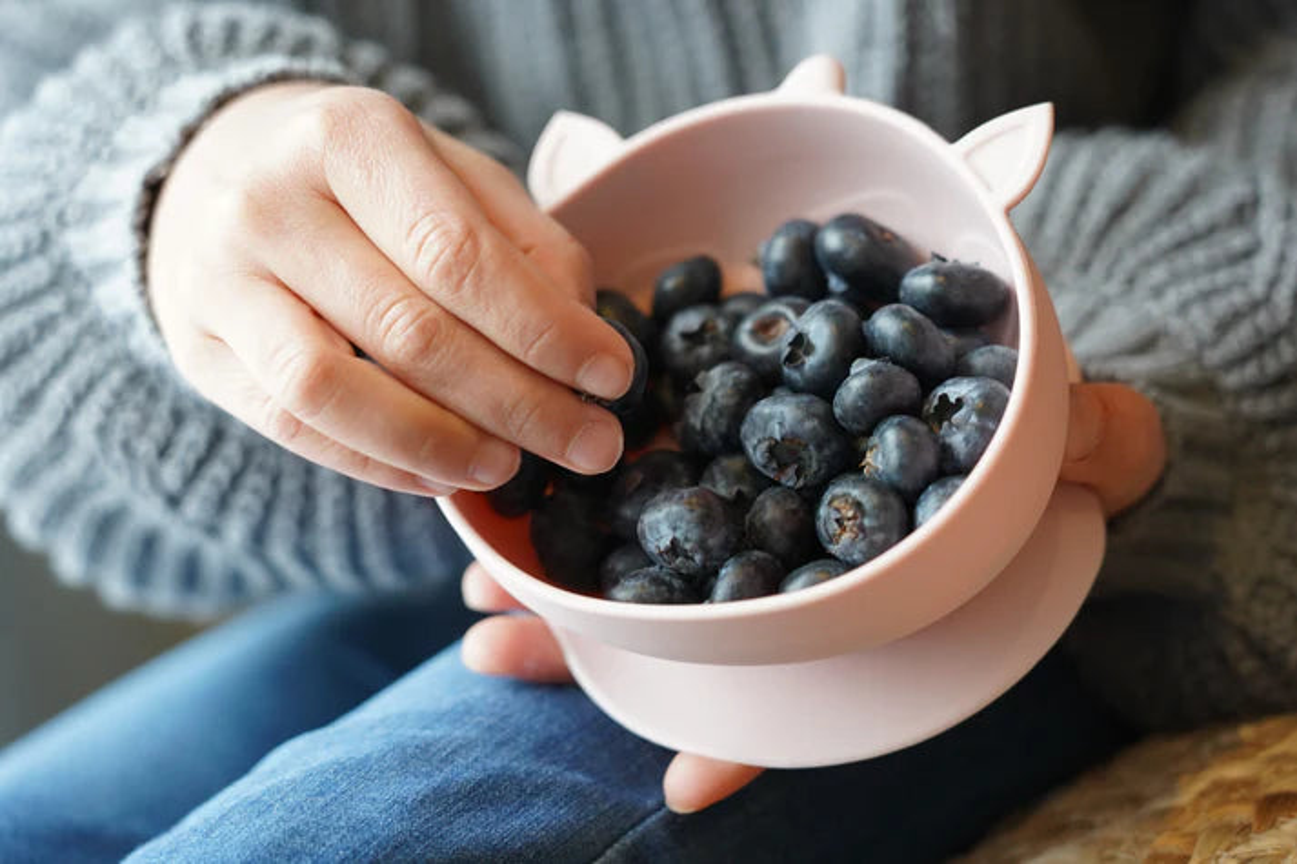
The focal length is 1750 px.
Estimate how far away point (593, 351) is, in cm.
30.5
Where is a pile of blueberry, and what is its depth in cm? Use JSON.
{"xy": [781, 421], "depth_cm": 31.0}
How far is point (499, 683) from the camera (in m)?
0.382
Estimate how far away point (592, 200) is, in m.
0.356
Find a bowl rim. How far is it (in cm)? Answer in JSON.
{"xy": [955, 501], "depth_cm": 28.0}
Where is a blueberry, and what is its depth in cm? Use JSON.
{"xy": [795, 441], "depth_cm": 31.0}
